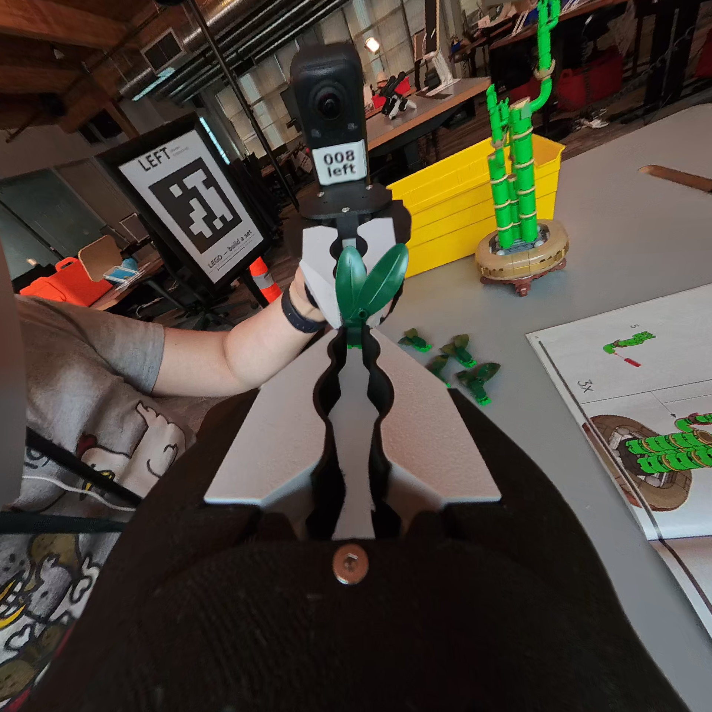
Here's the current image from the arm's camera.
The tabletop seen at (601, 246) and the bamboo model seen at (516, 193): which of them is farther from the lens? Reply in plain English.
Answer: The tabletop is the farther one.
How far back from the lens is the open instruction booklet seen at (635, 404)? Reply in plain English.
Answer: 228 mm.
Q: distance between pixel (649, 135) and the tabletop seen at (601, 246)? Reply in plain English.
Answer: About 347 mm.
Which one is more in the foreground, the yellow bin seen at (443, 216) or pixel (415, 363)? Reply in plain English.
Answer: Pixel (415, 363) is nearer the lens.
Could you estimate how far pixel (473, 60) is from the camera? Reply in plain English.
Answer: 4679 mm from the camera.
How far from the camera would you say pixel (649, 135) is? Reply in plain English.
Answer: I'd say 513 mm.
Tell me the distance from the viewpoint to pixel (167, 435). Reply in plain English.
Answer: Maybe 377 mm.
